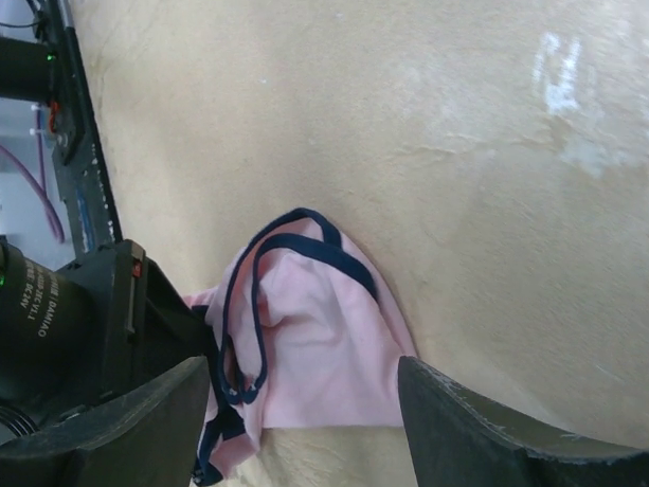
When pixel (x=326, y=442) and pixel (x=429, y=377) are compared by distance to the camera, the closer is pixel (x=429, y=377).
Relative to the camera, pixel (x=87, y=235) sits at a depth of 18 in.
The depth of pixel (x=357, y=58) is 8 in.
In the depth comparison of pixel (x=393, y=83) and pixel (x=262, y=233), the closer one is pixel (x=393, y=83).
The camera's distance to pixel (x=384, y=361) comes out to 7 in.
The straight-line distance between pixel (x=262, y=233) and pixel (x=384, y=361) is 4 in.
